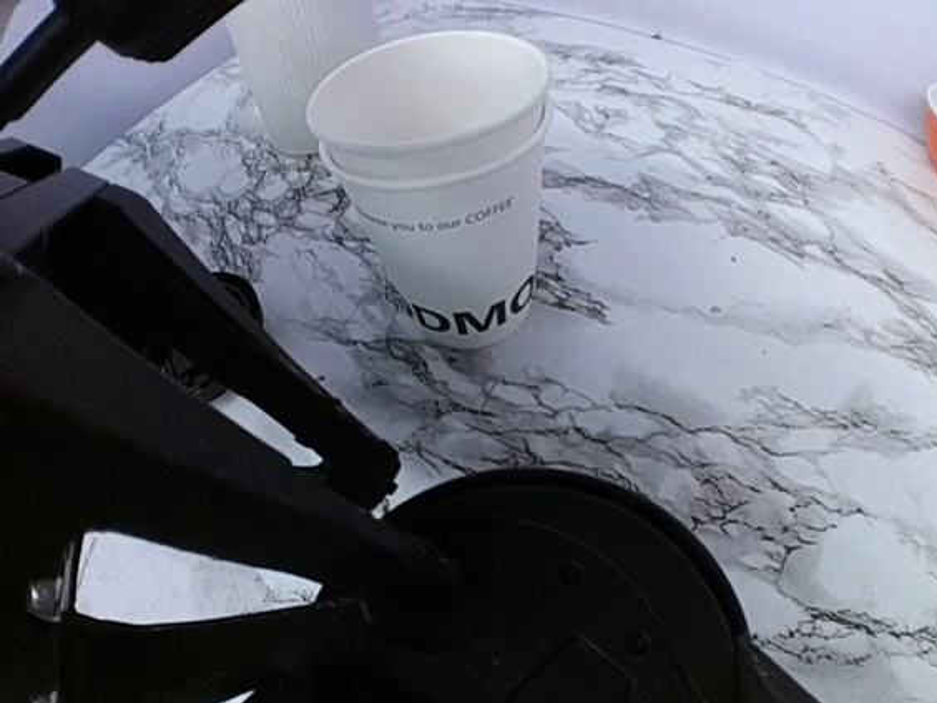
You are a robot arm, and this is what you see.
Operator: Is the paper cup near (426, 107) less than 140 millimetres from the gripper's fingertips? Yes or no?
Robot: no
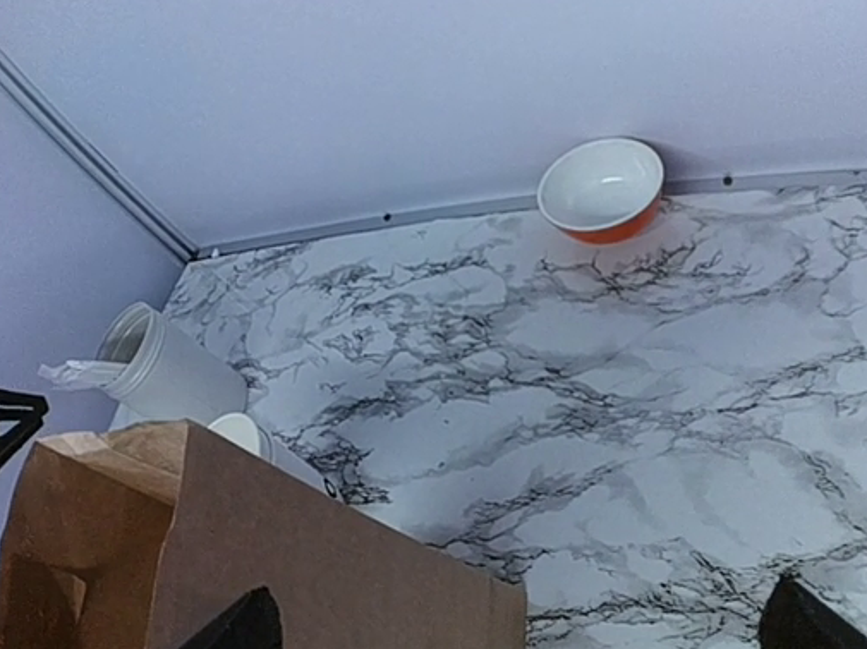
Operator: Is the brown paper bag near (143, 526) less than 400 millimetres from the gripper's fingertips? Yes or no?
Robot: yes
